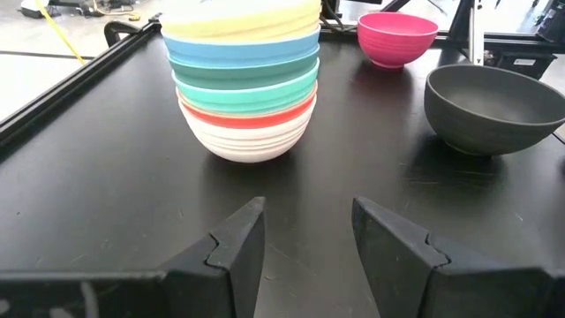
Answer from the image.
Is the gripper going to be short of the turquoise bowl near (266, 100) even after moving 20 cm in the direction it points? No
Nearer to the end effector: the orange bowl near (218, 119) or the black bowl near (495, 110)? Among the black bowl near (495, 110) and the orange bowl near (218, 119), the end effector's fingertips are closer to the orange bowl.
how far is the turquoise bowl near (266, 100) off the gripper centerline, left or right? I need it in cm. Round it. The off-center distance of the turquoise bowl near (266, 100) from the gripper centerline is 3 cm left.
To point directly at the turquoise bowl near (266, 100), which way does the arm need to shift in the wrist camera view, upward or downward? Judging by the wrist camera, the tool tip reaches alignment with the turquoise bowl near (266, 100) by moving up.
